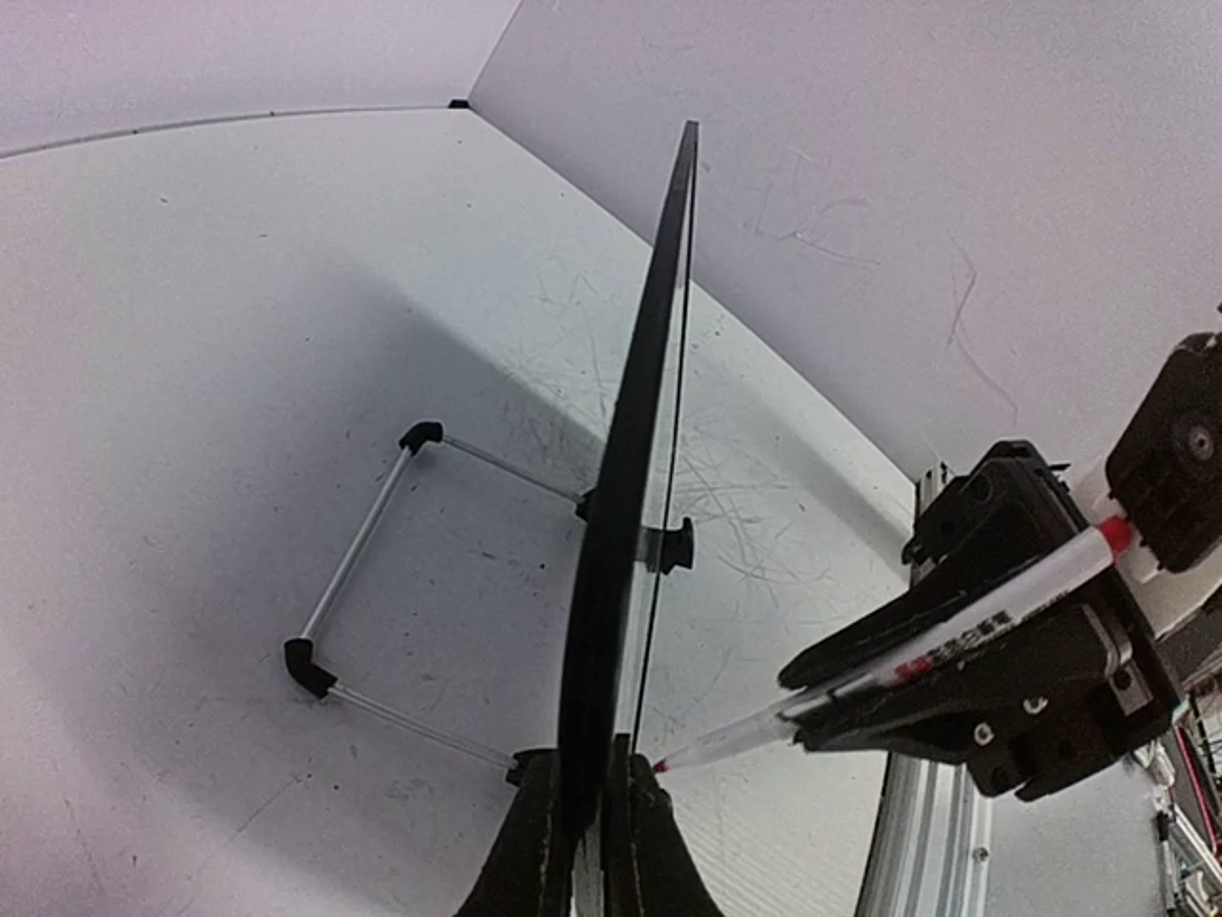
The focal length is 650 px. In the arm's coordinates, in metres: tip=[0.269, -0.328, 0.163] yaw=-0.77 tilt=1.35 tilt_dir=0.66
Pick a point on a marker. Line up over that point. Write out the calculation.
Marker: pixel (898, 660)
Going straight down, the gripper lands at: (371, 892)
Gap right in the image ~ 0.075 m
Gap up in the image ~ 0.034 m
Image right, in the arm's axes = (cos(yaw), sin(yaw)) = (cos(-0.77), sin(-0.77)) = (0.718, -0.696)
Image up, in the arm's axes = (-sin(yaw), cos(yaw)) = (0.696, 0.718)
Move = gap right * image right + gap up * image up = 0.075 * (0.718, -0.696) + 0.034 * (0.696, 0.718) = (0.078, -0.028) m
New position = tip + move = (0.269, -0.328) + (0.078, -0.028) = (0.347, -0.356) m
Distance to move = sqrt(0.078**2 + (-0.028)**2) = 0.083 m
Lined up already (within 0.02 m)? 0.083 >= 0.02, so no
